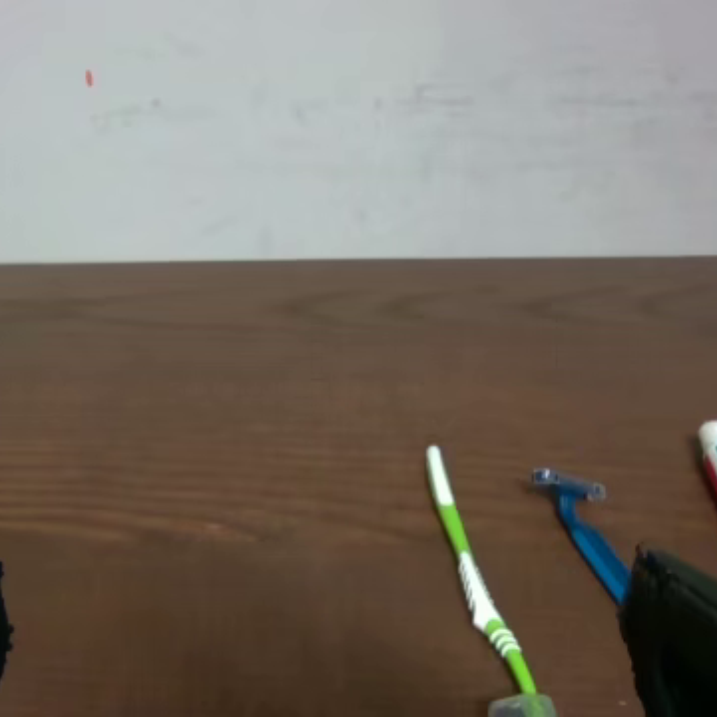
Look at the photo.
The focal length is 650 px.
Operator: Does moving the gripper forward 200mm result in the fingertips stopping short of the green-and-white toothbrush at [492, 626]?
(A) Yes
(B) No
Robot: (B) No
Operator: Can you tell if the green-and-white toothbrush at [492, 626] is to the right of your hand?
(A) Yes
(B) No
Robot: (A) Yes
